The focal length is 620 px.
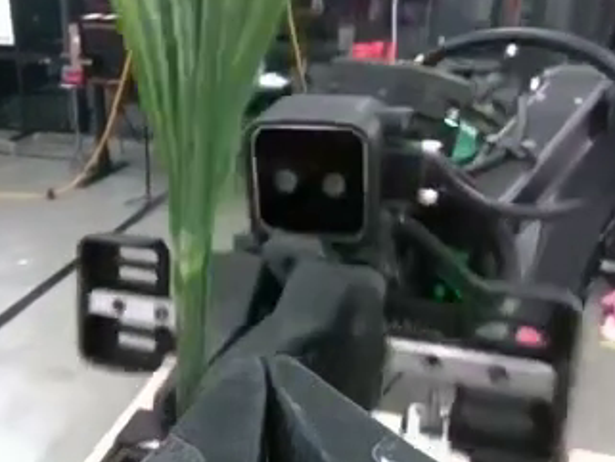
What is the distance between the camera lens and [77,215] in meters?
3.88

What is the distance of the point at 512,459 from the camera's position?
0.22 meters

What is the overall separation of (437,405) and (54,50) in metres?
5.24

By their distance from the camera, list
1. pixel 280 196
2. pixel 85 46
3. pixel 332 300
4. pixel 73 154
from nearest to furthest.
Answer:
pixel 332 300, pixel 280 196, pixel 85 46, pixel 73 154

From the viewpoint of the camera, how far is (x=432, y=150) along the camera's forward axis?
9.28 inches

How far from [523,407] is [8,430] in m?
2.06

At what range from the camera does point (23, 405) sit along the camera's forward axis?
2010 millimetres

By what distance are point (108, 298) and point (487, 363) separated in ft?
0.45

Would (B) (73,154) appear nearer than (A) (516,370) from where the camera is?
No

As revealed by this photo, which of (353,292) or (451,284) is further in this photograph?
(451,284)

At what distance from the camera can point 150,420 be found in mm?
666

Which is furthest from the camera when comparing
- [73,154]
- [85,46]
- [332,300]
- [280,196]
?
[73,154]

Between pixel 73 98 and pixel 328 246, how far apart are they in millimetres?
4971

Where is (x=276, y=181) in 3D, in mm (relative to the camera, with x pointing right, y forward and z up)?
(-12, 223, 17)

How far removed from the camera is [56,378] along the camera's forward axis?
219.6 centimetres

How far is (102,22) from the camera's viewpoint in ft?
13.10

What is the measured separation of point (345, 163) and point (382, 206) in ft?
0.07

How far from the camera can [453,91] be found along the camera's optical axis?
286mm

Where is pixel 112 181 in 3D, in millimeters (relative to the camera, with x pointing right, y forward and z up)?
(-1489, 4585, 381)

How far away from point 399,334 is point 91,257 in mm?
118

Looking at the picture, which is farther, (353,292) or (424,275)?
(424,275)

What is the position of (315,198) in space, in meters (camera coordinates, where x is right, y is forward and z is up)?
(0.002, 0.223, 0.011)

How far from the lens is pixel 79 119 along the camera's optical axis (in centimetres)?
474.1
